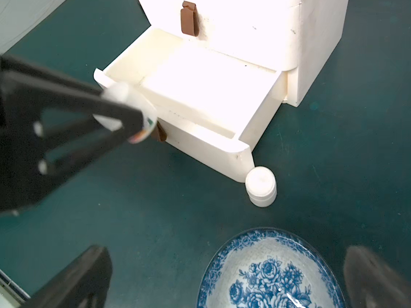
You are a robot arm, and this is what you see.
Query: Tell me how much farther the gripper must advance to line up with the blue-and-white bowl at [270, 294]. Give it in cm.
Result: about 7.7 centimetres
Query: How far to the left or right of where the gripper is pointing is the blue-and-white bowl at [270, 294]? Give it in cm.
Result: 4.7 centimetres right
